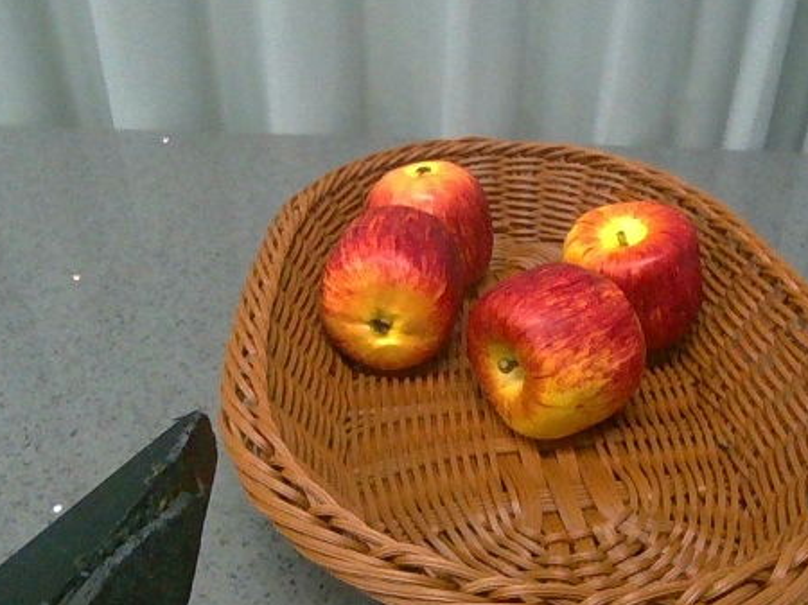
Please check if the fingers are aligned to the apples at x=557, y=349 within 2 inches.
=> No
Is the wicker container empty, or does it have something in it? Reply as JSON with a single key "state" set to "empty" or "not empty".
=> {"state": "not empty"}
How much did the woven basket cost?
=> Can't tell from the photo.
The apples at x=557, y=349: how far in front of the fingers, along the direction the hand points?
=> Roughly 5.4 inches.
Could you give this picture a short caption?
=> Red and yellow apples in a wicker basket
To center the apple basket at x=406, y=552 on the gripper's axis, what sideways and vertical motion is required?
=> 0.7 inches left and 3.3 inches down, roughly.
